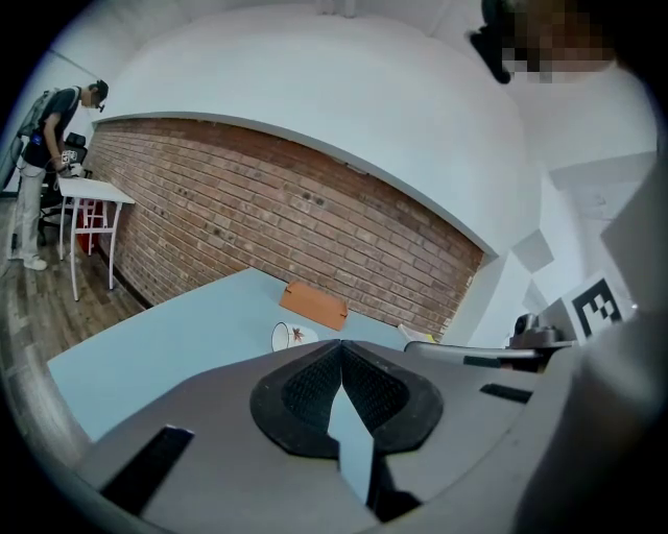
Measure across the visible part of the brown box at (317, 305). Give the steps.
Real span: about 23.0 cm
Opposite edges: (285, 291), (345, 318)
Apparent span = sqrt((345 - 285)^2 + (318 - 291)^2) = 66 px
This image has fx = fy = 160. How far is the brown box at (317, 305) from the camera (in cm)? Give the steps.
Depth = focal length * real span / apparent span = 160 * 23.0 / 66 = 55.8 cm
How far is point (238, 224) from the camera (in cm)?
71.7
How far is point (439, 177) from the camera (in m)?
0.604
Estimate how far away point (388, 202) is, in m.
0.746
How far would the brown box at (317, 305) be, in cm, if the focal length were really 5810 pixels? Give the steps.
Depth = focal length * real span / apparent span = 5810 * 23.0 / 66 = 2024.7 cm
